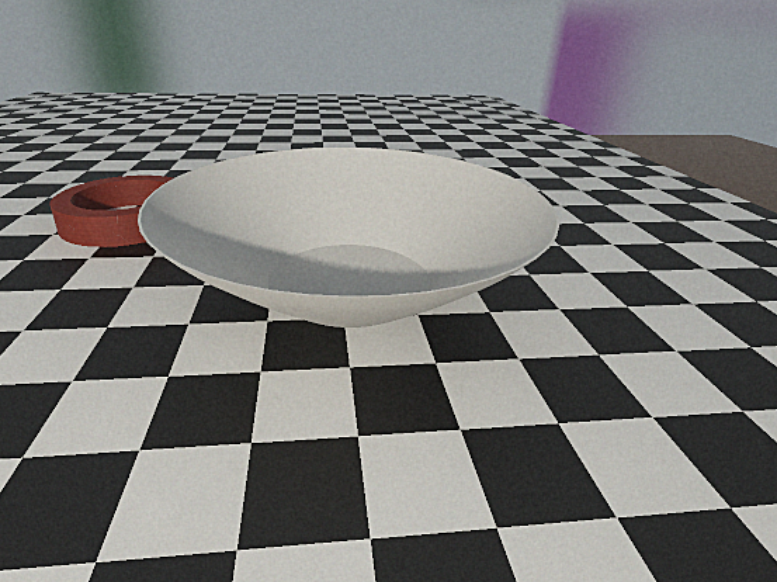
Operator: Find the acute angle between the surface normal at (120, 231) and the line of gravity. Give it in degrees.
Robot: 90
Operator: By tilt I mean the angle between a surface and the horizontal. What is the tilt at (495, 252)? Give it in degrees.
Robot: 41
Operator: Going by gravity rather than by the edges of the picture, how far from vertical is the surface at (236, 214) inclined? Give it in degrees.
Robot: 49
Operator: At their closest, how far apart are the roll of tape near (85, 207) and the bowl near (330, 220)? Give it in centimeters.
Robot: 6.1
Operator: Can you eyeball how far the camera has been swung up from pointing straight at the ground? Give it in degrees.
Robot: 59
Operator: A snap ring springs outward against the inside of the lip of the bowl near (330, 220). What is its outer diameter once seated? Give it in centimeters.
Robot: 23.1
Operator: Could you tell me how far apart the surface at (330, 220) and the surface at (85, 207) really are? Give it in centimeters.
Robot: 21.5
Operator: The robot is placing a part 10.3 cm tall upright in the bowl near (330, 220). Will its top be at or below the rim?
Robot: no
